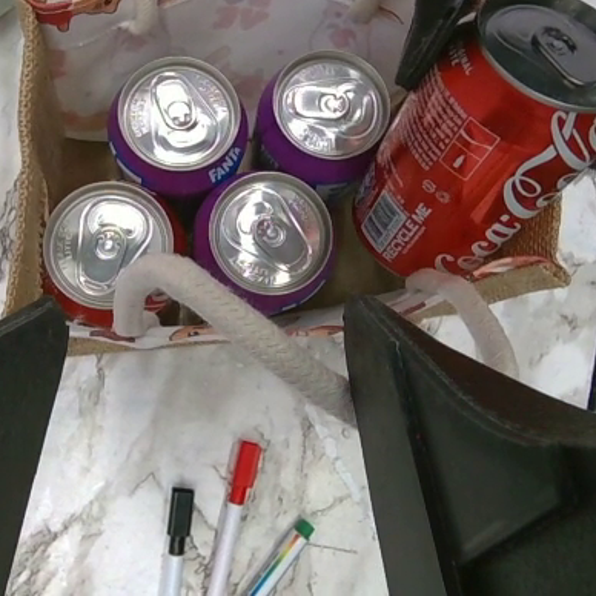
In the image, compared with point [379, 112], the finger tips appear lower.
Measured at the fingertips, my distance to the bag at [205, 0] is 186 millimeters.
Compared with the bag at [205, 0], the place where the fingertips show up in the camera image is lower.
